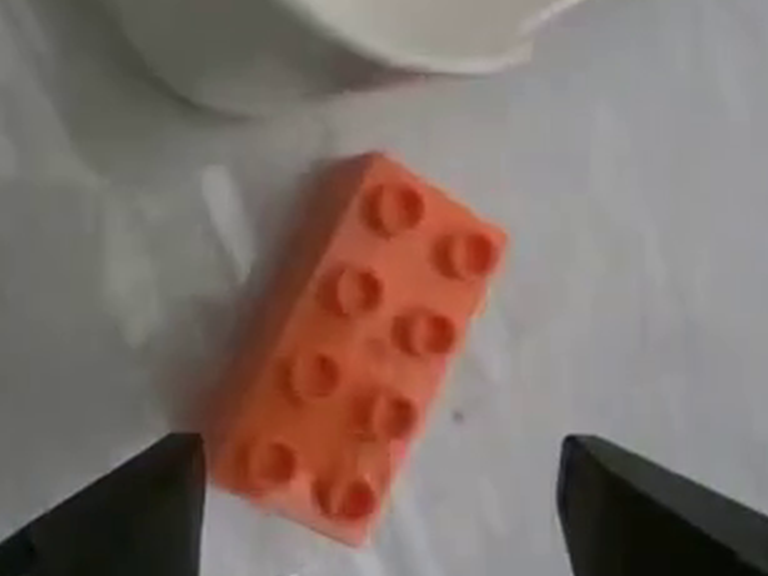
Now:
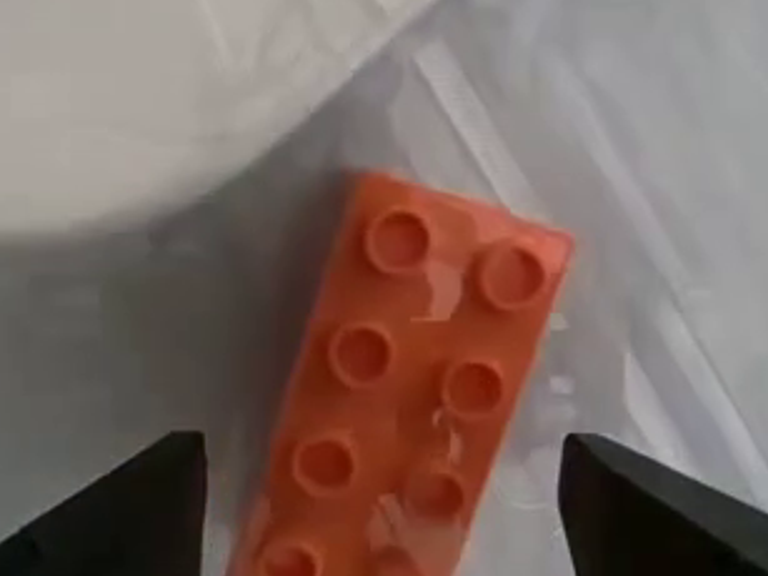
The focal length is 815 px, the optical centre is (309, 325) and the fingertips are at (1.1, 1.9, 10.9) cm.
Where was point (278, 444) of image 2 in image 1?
[279, 357]
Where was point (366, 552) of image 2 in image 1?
[335, 455]
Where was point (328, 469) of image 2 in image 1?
[319, 379]
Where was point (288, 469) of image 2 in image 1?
[286, 377]
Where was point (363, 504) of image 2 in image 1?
[341, 412]
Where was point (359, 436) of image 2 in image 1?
[347, 355]
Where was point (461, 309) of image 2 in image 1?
[433, 272]
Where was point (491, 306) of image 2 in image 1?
[455, 274]
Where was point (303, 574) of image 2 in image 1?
[284, 471]
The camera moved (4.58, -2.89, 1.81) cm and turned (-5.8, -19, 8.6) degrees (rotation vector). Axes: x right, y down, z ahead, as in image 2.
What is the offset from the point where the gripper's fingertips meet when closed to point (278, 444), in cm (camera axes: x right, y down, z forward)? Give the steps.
Match in image 1: (279, 357)
Lens distortion: small
With the camera's turn undone = (279, 357) rotated by (5.8, 19, -8.6) degrees = (555, 257)
Disparity in x = 555 - 278 = 277 px
Pixels from centre = 555 - 309 = 246 px
Depth = (focal length * move right - pixels from centre * move ahead) / disparity = (815 * 4.58 - 246 * 1.81) / 277 = (3732.7 - 445.26) / 277 = 3287.44 / 277 = 11.9 cm
Right of the camera = (x - centre x) * depth / focal length = (278 - 309) * 11.9 / 815 = -0.5 cm
Down from the camera = (y - centre y) * depth / focal length = (444 - 325) * 11.9 / 815 = 1.7 cm
From the fingertips = (right, down, depth) - fingertips = (-0.5, 1.7, 11.9) - (1.1, 1.9, 10.9) = (-1.6, -0.2, 1.0) cm
Between the fingers? maybe
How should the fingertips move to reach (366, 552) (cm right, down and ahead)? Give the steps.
Match in image 1: (335, 455)
Lens distortion: small
With the camera's turn undone = (335, 455) rotated by (5.8, 19, -8.6) degrees = (631, 350)
Disparity in x = 631 - 366 = 265 px
Pixels from centre = 631 - 309 = 322 px
Depth = (focal length * move right - pixels from centre * move ahead) / disparity = (815 * 4.58 - 322 * 1.81) / 265 = (3732.7 - 582.82) / 265 = 3149.88 / 265 = 11.9 cm
Right of the camera = (x - centre x) * depth / focal length = (366 - 309) * 11.9 / 815 = 0.8 cm
Down from the camera = (y - centre y) * depth / focal length = (552 - 325) * 11.9 / 815 = 3.3 cm
From the fingertips = (right, down, depth) - fingertips = (0.8, 3.3, 11.9) - (1.1, 1.9, 10.9) = (-0.3, 1.4, 1.0) cm
Between the fingers? maybe
